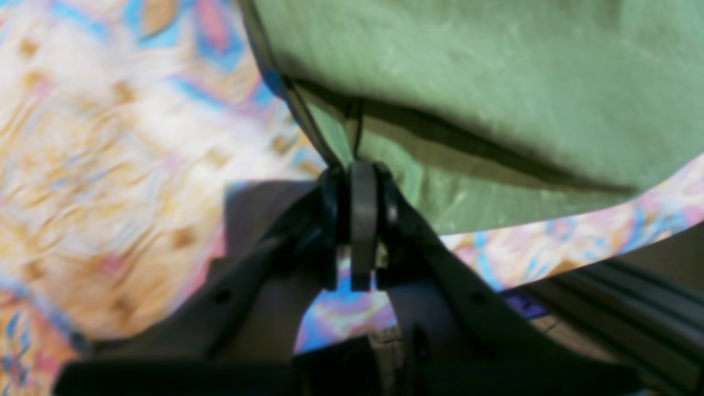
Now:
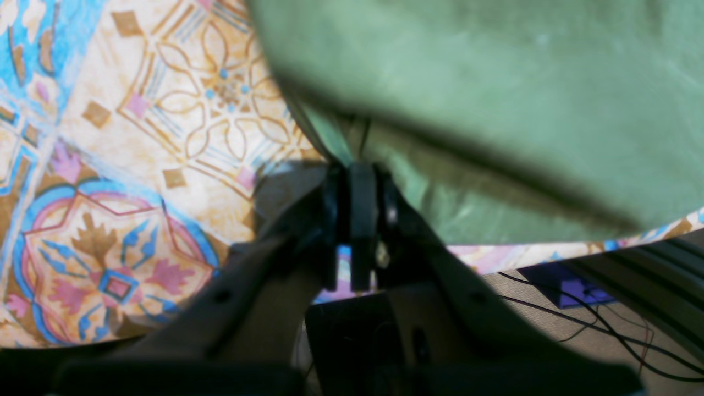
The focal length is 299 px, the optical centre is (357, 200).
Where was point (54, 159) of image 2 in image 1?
out of view
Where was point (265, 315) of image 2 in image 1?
on the gripper
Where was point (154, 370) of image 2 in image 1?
on the gripper
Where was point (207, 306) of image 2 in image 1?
on the gripper
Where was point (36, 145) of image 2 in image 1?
out of view
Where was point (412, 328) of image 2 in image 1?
on the gripper
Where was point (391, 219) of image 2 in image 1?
on the gripper
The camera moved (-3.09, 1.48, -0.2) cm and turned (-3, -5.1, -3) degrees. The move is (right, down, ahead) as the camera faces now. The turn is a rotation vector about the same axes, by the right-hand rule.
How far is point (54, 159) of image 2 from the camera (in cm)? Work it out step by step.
Same point in image 1: out of view, so can't triangulate
Depth by eye ≈ 10.9 cm
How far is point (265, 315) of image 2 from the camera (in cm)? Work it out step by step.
Same point in image 1: it moves with the camera, so can't triangulate
Depth by eye ≈ 6.7 cm
